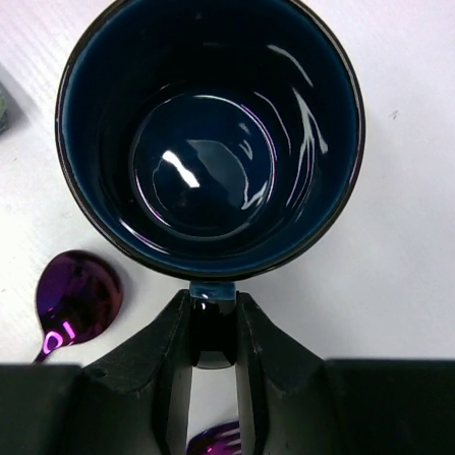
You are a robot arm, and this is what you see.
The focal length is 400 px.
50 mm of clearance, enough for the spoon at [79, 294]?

Yep.

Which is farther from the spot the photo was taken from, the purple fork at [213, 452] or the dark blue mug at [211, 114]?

purple fork

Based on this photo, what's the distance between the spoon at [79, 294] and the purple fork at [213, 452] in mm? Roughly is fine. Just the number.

108

